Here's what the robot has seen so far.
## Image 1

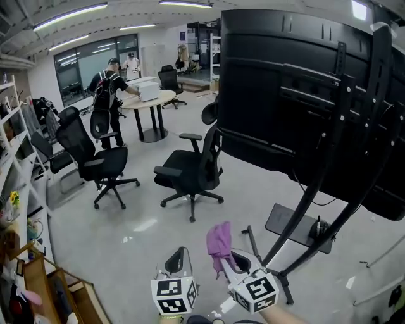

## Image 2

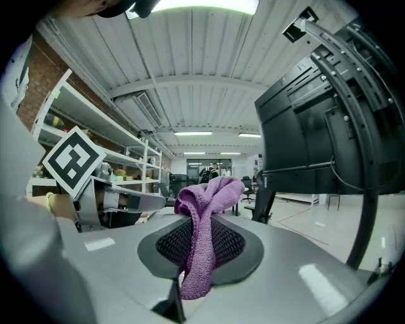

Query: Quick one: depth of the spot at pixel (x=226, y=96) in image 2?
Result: 186cm
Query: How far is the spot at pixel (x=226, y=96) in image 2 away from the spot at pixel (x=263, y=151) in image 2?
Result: 194cm
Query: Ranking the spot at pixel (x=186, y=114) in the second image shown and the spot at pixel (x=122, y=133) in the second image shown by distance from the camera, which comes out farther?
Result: the spot at pixel (x=186, y=114) in the second image shown
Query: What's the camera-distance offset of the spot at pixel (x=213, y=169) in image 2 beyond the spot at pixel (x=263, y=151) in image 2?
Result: 194cm
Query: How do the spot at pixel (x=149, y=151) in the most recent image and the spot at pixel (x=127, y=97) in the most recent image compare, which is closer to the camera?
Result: the spot at pixel (x=127, y=97) in the most recent image
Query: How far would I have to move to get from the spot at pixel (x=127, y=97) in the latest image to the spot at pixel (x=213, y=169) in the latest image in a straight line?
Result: 258cm
